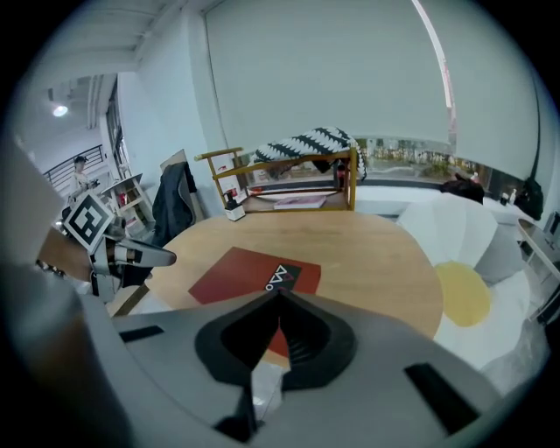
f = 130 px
Q1. The spot at 302,259 closer than the spot at 201,211?
A1. yes

Q2. The spot at 302,259 is how far from the spot at 310,185?
A2. 86.6 cm

Q3. please estimate depth for the spot at 265,192
A3. 90.9 cm

Q4. Where along the depth axis is the spot at 240,269, counting from the camera?
A4. 28.7 cm

